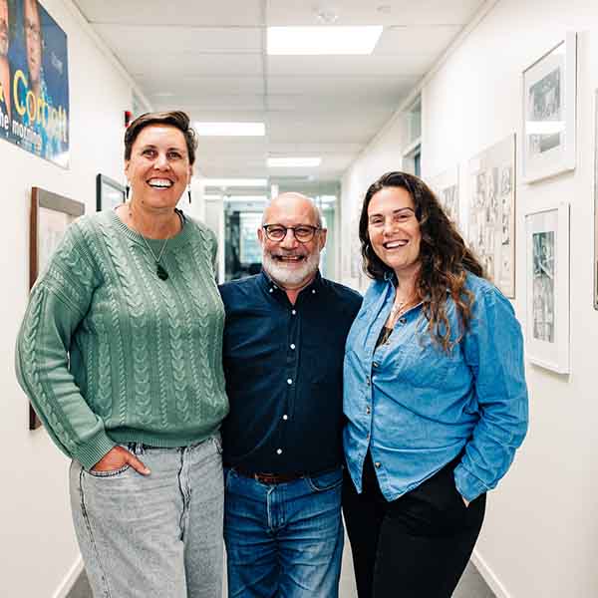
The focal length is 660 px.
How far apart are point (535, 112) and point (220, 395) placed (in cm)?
162

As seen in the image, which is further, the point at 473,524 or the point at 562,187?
the point at 562,187

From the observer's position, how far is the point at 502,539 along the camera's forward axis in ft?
9.23

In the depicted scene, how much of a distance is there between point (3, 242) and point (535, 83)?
6.38 ft

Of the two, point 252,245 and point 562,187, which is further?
point 252,245

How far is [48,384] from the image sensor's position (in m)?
1.37

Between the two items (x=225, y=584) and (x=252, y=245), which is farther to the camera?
(x=252, y=245)

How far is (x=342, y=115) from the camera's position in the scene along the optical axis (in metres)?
5.65

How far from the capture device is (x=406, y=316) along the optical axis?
160cm

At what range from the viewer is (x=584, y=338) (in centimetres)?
203

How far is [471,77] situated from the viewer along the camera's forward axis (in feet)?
10.9

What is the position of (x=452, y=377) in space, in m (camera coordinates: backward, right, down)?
(-1.53, 0.36, 0.18)

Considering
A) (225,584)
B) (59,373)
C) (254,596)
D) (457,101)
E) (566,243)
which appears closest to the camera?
(59,373)

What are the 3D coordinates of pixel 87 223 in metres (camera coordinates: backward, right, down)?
(-1.46, -0.46, -0.17)

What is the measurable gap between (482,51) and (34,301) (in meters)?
2.55

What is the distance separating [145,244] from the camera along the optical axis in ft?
4.94

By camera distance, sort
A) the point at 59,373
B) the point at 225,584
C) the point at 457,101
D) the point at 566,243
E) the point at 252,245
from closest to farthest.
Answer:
the point at 59,373 < the point at 566,243 < the point at 225,584 < the point at 457,101 < the point at 252,245

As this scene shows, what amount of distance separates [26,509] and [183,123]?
1603 millimetres

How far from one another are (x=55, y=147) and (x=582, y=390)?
2.18 meters

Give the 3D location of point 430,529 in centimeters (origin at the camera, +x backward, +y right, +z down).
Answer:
(-153, 30, 53)

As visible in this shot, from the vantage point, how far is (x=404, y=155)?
534cm

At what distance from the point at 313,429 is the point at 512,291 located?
1364 millimetres

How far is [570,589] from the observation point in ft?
6.93
